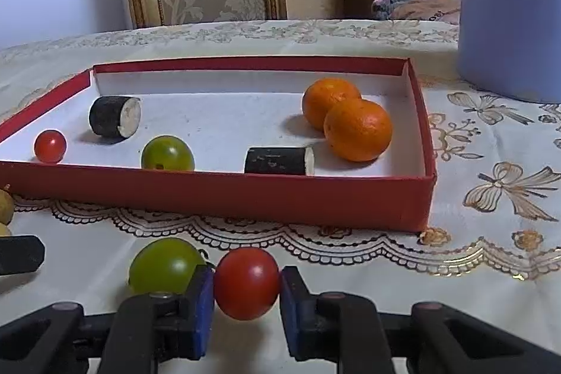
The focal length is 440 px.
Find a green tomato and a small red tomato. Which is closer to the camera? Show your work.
Green tomato: at (167, 152), depth ≈ 25.9 cm
Small red tomato: at (246, 274), depth ≈ 13.4 cm
Comparison: 13.4 < 25.9
Answer: small red tomato
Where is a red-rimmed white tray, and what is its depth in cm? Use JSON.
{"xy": [226, 106], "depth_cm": 38.1}
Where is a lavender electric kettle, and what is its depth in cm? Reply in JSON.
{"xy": [532, 28], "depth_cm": 32.0}
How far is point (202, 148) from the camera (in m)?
0.32
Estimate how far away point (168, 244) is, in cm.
18.8
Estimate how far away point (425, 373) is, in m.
0.07
